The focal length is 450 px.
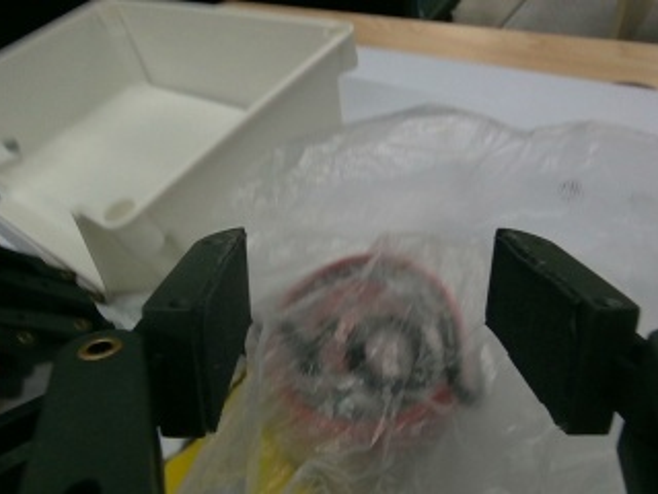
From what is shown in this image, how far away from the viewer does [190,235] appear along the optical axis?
23.7 cm

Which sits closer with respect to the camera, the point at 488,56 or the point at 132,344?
the point at 132,344

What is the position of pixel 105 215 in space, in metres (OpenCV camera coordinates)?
(-0.102, -0.015, 0.209)

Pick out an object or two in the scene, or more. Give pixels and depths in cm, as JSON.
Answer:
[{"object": "tray", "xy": [144, 114], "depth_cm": 43.6}]

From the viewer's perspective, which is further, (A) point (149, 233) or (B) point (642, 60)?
(B) point (642, 60)

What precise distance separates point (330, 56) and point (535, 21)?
1844 mm

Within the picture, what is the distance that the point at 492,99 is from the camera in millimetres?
330

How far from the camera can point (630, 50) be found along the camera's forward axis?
364mm

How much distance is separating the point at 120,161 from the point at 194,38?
0.405ft

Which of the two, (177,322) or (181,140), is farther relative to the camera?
(181,140)

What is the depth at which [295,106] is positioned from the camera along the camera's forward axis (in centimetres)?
26.0

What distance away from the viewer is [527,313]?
86 millimetres

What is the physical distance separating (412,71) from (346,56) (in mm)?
128

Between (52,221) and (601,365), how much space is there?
1.272 feet

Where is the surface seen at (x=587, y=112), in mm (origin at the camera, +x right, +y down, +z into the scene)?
(176, -92, 296)

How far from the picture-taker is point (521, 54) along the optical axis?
0.40m

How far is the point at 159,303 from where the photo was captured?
0.242ft

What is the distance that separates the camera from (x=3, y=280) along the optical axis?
0.22 meters
